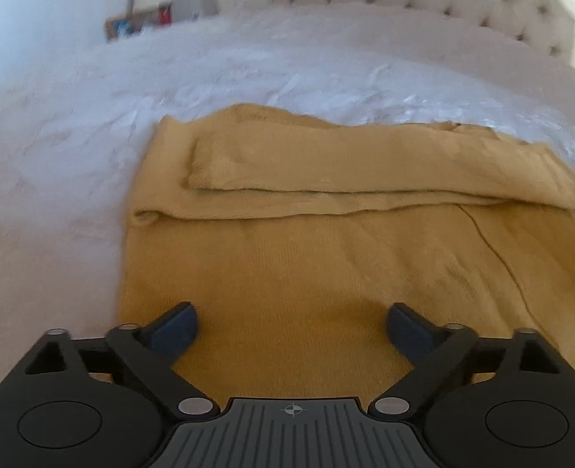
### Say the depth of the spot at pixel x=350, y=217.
186 mm

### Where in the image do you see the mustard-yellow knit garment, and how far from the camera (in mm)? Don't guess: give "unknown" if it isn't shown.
x=319, y=255, 162 mm

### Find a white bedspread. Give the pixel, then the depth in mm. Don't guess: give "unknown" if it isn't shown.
x=51, y=183, 215 mm

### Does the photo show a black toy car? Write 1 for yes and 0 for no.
0

